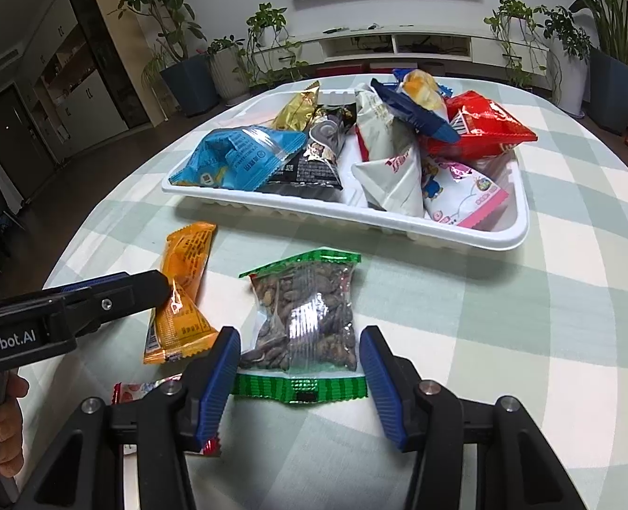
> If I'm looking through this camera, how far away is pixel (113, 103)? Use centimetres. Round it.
230 cm.
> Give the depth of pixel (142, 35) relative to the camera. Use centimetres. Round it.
186 cm.
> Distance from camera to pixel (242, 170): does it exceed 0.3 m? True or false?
False.
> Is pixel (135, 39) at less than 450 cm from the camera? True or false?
True.
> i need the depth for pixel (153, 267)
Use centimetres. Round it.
20 cm.
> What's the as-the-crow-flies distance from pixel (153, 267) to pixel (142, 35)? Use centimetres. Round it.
319 cm.
